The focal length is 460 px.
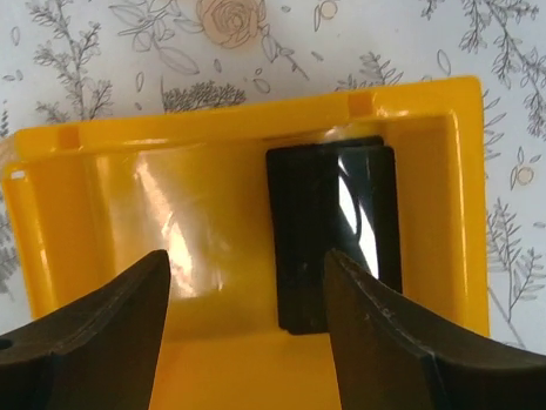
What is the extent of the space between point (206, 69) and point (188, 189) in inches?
2.21

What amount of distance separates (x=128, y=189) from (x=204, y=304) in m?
0.067

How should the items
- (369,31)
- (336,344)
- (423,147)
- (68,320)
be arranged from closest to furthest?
(68,320), (336,344), (423,147), (369,31)

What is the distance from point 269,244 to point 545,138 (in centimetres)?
13.5

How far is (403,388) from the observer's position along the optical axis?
3.01 inches

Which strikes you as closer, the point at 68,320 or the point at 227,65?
the point at 68,320

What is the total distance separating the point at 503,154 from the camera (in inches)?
8.44

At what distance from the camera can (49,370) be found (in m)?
0.062

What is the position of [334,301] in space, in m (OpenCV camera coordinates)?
(0.018, 0.029, 0.138)

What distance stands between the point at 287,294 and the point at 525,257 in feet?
0.374

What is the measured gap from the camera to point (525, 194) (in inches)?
8.56

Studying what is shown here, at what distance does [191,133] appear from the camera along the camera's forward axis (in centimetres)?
13.7

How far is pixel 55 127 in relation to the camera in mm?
137

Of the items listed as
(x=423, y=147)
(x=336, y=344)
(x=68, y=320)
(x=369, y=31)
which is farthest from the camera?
(x=369, y=31)

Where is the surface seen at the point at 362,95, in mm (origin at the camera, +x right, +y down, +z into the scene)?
(26, -32, 135)

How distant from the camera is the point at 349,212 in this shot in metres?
0.204

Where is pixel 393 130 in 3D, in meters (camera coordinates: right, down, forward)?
(0.051, -0.031, 0.197)

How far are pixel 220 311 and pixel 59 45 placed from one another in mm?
148

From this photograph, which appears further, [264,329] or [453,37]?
[264,329]

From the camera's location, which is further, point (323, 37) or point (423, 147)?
point (323, 37)

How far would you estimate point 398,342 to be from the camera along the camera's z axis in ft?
0.261

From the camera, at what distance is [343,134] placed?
0.670 ft

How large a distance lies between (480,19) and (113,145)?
0.548 feet
